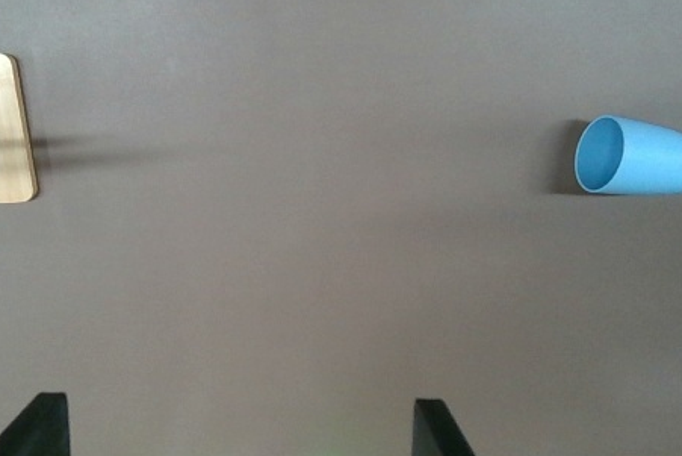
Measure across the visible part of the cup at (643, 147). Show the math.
Actual span: about 7.2 cm
Opposite edges: (643, 121), (643, 194)
Apparent span = 194 - 121 = 73 px
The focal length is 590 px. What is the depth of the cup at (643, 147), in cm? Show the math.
Distance = focal length * actual span / apparent span = 590 * 7.2 / 73 = 58.2 cm
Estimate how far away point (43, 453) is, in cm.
13.5
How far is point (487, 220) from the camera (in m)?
0.654
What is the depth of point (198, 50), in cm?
61.7
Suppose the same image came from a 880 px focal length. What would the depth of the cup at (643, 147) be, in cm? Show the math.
Distance = focal length * actual span / apparent span = 880 * 7.2 / 73 = 86.8 cm
